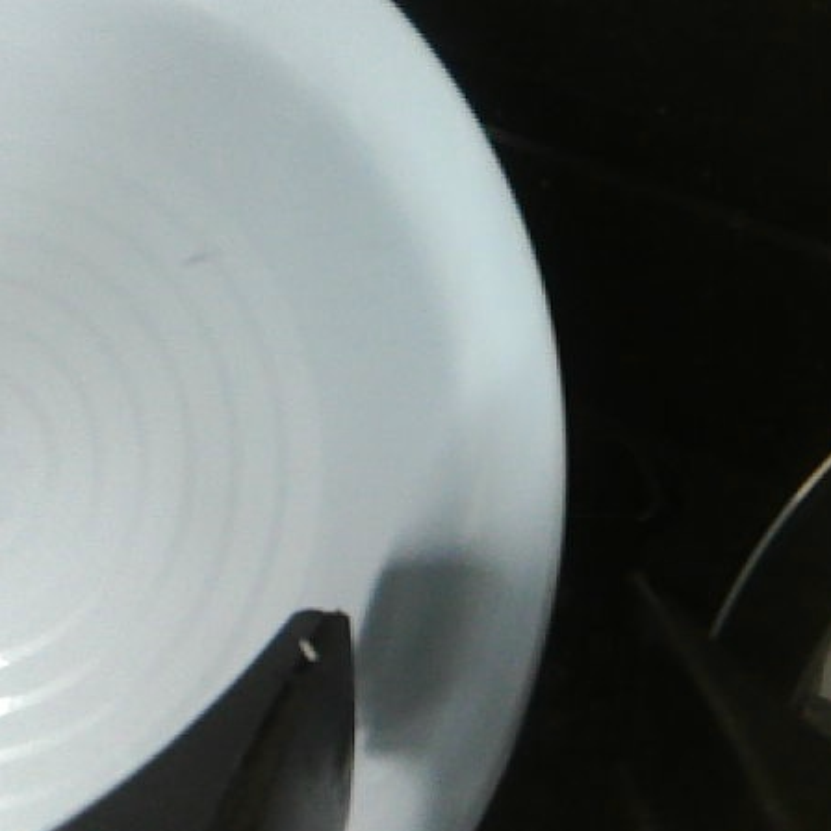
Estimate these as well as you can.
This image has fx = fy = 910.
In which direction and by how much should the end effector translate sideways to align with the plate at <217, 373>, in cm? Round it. Just about 4 centimetres to the left.
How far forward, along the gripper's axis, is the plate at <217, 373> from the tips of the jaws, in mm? 34 millimetres from the fingertips.
